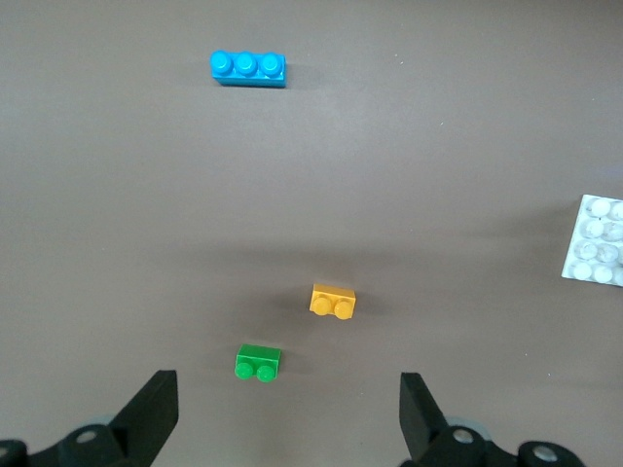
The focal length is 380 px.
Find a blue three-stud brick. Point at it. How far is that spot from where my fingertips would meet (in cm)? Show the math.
Where the fingertips would meet: at (290, 380), depth ≈ 16.4 cm
Blue three-stud brick: at (235, 68), depth ≈ 48.4 cm
Ahead = object depth − fingertip depth = 48.4 − 16.4 = 32.0 cm
Right of the fingertips ≈ -9.2 cm
Down from the fingertips ≈ -28.1 cm
Total distance = √(ahead² + right² + down²) = √(32.0² + (-9.2)² + (-28.1)²) = 43.6 cm
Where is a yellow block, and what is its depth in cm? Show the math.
Location: (329, 301)
Edges: (312, 298), (353, 305)
Span in pixels = √((353 − 312)² + (305 − 298)²) = 42 px
Actual span ≈ 5.9 cm
Depth = focal length × actual span ÷ span in pixels = 380 × 5.9 ÷ 42 = 53.4 cm
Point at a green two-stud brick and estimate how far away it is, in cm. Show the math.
Location: (256, 360)
Edges: (237, 360), (277, 366)
Span in pixels = √((277 − 237)² + (366 − 360)²) = 40 px
Actual span ≈ 6.0 cm
Depth = focal length × actual span ÷ span in pixels = 380 × 6.0 ÷ 40 = 57.0 cm
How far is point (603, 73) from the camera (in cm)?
52.1
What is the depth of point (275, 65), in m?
0.476
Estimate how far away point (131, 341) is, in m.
0.594
